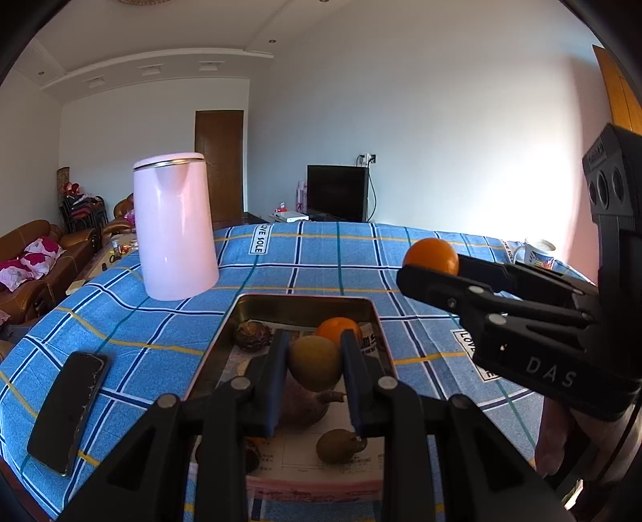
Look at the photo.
<question>Distance from camera: which is greater, the blue checked cloth at (341, 257) or the dark round fruit at (252, 336)?</question>
<answer>The blue checked cloth.</answer>
<question>Find the depth of the spot at (169, 141). A rough figure will do.</question>
<answer>Roughly 309 centimetres.</answer>
<question>How far apart, point to point, are the small brown fruit at (337, 446) and the blue checked cloth at (341, 257)? A rough figure will do.</question>
<answer>Roughly 36 centimetres.</answer>
<question>In the actual world, the brownish-green round fruit at (315, 363) is how far from the pink kettle at (175, 227)? A rough figure will do.</question>
<answer>Roughly 30 centimetres.</answer>
<question>Find the distance between the brownish-green round fruit at (315, 363) and the camera. A rough figure will do.</question>
<answer>Roughly 10 centimetres.</answer>
